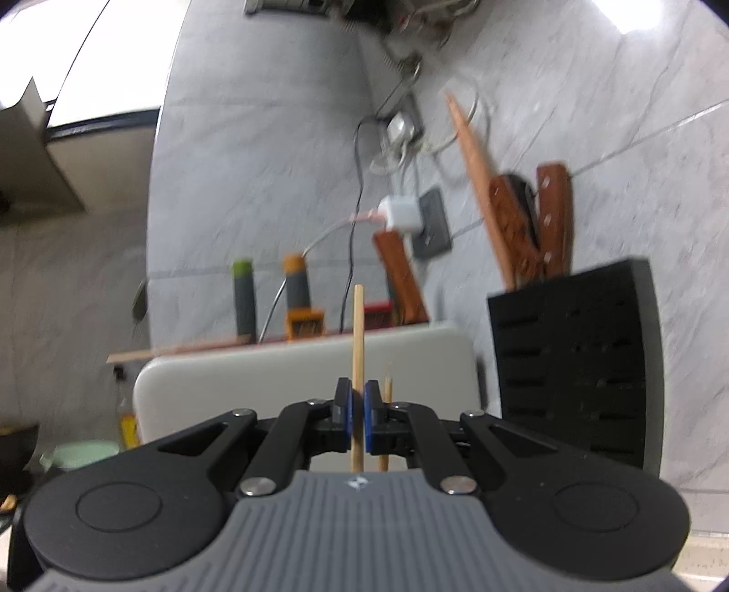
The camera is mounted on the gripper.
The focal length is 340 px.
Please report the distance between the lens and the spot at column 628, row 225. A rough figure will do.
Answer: 22 centimetres or so.
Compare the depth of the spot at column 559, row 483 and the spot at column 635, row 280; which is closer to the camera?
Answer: Going with the spot at column 559, row 483.
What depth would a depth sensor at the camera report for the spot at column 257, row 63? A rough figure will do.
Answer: Close to 51 centimetres.
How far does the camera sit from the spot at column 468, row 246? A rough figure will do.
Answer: It's about 42 centimetres away.
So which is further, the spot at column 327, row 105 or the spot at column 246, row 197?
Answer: The spot at column 327, row 105 is the more distant one.
